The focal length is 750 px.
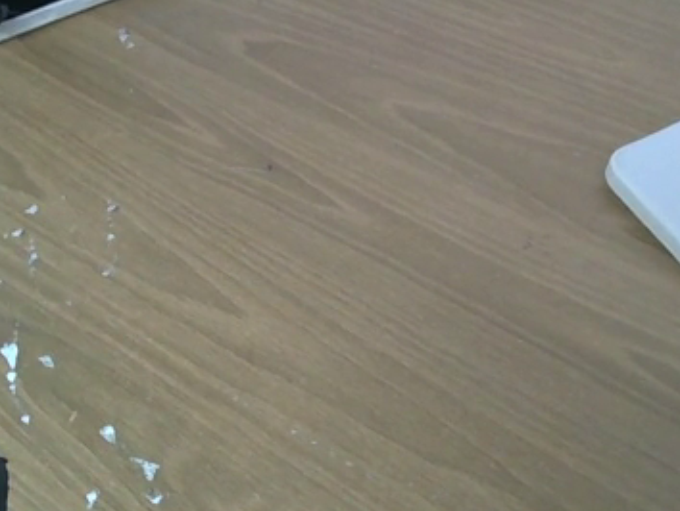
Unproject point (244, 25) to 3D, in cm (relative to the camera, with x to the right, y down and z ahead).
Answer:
(-5.9, -14.2, 45.6)

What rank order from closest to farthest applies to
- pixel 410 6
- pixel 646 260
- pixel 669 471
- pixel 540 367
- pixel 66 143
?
1. pixel 669 471
2. pixel 540 367
3. pixel 646 260
4. pixel 66 143
5. pixel 410 6

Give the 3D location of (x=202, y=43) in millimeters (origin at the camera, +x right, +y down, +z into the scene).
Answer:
(-84, -129, 451)

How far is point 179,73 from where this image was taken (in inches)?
17.25

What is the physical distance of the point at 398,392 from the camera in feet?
1.01

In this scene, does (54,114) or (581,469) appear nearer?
(581,469)

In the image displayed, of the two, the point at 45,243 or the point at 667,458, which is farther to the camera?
the point at 45,243

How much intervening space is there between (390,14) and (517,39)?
0.258 feet

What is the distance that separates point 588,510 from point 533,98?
20.9cm

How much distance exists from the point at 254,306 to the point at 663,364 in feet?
0.57

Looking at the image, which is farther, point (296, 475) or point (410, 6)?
point (410, 6)

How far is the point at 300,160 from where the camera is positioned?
38.7 cm

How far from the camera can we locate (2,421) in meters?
0.32

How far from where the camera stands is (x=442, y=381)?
308 millimetres

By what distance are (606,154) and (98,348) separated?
0.26 metres

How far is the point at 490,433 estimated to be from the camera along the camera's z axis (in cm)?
29.3

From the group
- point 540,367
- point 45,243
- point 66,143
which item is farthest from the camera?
point 66,143

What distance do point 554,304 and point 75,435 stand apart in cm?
20.6

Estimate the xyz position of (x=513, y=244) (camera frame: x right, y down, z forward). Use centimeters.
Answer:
(7.9, -0.5, 34.0)

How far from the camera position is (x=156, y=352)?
0.33 meters

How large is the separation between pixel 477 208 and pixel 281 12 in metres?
0.19

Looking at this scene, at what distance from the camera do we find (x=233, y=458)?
302mm

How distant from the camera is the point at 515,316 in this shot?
32.0 centimetres
